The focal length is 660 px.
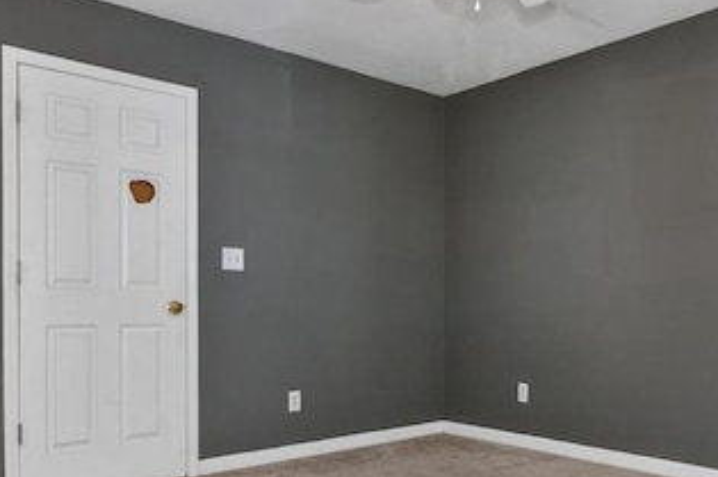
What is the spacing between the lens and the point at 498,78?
4.59m

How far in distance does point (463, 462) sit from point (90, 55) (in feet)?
9.60

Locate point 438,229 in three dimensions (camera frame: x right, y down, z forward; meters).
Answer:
(0.61, -0.06, 4.93)

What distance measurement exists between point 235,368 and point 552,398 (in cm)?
195

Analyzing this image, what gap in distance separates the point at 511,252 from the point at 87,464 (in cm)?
278

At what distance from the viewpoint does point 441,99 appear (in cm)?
505

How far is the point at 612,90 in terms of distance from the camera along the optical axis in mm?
3877

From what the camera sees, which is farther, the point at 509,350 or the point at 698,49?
the point at 509,350

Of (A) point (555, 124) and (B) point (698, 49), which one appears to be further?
(A) point (555, 124)

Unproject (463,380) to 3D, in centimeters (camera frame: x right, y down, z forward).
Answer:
(77, 103, 466)

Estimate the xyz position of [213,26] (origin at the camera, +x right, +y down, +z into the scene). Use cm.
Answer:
(-76, -113, 401)

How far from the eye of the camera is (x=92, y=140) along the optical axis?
363 cm

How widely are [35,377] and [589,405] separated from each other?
9.69 ft

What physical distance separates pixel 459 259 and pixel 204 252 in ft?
5.99

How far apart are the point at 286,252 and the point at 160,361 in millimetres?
992

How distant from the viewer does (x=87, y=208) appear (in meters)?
3.58

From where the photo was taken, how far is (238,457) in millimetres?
3859

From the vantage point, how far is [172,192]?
3.84 m

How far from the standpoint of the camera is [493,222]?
4.57m

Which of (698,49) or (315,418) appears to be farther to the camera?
(315,418)

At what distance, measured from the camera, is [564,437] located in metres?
3.88
